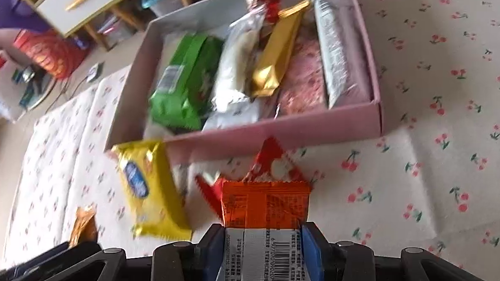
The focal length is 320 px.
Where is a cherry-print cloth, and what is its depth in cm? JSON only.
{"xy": [482, 170], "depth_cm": 18.9}
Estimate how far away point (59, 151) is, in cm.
40.9
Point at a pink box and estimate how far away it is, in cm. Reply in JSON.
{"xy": [360, 121], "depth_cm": 21.7}
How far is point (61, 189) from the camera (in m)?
0.365
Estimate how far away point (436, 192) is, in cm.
19.8
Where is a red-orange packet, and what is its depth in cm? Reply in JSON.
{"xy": [250, 205], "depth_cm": 13.5}
